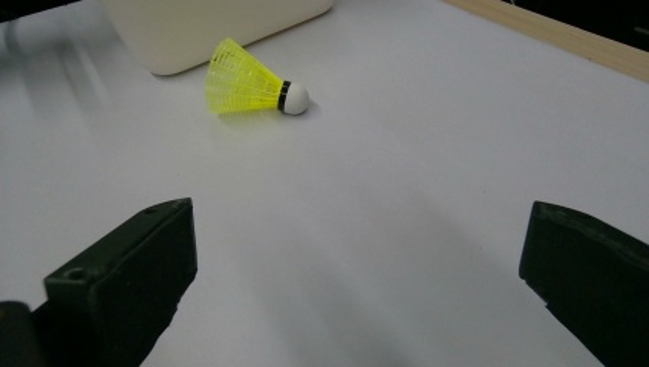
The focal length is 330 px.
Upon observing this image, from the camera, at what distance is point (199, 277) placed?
0.21 meters

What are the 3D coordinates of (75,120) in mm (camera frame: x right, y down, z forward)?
(-238, -61, 316)

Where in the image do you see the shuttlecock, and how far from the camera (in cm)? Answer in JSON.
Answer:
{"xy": [253, 83], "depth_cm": 27.5}

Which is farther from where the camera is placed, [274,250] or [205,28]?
[205,28]

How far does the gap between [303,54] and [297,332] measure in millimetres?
283

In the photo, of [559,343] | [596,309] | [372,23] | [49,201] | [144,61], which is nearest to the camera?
[596,309]

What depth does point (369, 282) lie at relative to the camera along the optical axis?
19.9 cm

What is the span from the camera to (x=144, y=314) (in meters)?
0.07

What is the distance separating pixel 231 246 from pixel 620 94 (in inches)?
13.54

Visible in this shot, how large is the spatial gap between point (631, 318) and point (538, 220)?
24 millimetres

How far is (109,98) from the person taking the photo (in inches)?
13.15

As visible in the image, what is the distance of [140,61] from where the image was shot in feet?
1.08

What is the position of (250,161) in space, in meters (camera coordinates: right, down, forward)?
(-0.059, -0.018, 0.267)

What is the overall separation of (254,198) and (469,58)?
0.836ft

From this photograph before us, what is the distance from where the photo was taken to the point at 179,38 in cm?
32.1

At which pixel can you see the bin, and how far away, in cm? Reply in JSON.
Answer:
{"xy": [213, 23], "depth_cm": 32.9}

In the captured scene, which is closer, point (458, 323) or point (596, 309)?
point (596, 309)

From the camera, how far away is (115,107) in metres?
0.32

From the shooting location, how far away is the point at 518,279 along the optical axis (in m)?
0.19
